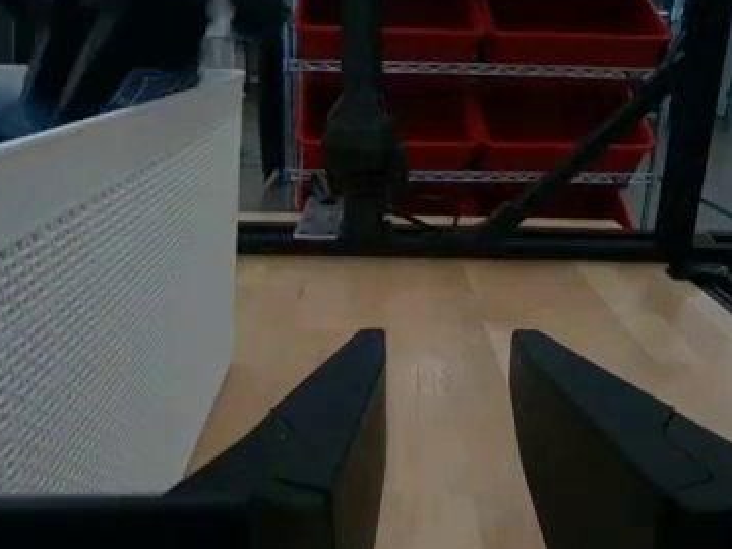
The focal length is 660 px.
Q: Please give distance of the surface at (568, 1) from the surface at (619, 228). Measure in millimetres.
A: Between the surface at (568, 1) and the surface at (619, 228), the distance is 1438 mm.
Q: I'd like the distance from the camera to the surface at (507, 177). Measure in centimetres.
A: The camera is separated from the surface at (507, 177) by 201.7 cm.
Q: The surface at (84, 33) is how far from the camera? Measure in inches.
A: The camera sees the surface at (84, 33) at a depth of 12.1 in.
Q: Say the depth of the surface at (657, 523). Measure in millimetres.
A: The surface at (657, 523) has a depth from the camera of 61 mm.
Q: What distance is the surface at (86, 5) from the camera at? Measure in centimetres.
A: The distance between the lens and the surface at (86, 5) is 30.4 cm.
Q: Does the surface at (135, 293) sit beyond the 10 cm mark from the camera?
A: yes
